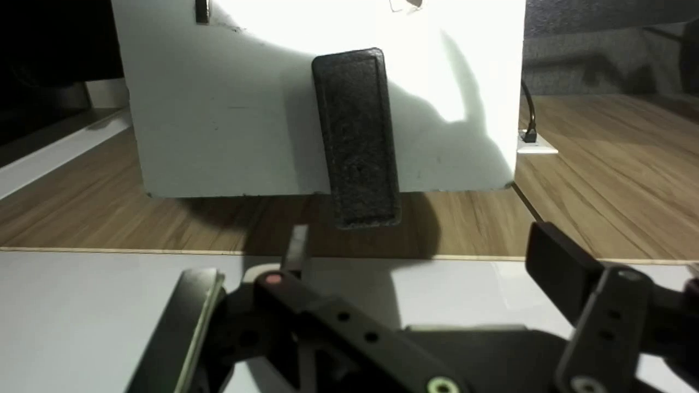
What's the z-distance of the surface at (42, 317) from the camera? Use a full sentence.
From the lens, the surface at (42, 317) is about 451 mm away.

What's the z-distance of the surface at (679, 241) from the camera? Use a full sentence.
From the lens, the surface at (679, 241) is about 540 mm away.

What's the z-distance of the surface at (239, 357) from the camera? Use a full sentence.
From the lens, the surface at (239, 357) is about 117 mm away.

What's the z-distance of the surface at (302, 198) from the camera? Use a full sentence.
From the lens, the surface at (302, 198) is about 684 mm away.

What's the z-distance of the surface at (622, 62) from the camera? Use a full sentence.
From the lens, the surface at (622, 62) is about 1183 mm away.

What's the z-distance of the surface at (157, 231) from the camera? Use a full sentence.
From the lens, the surface at (157, 231) is about 604 mm away.

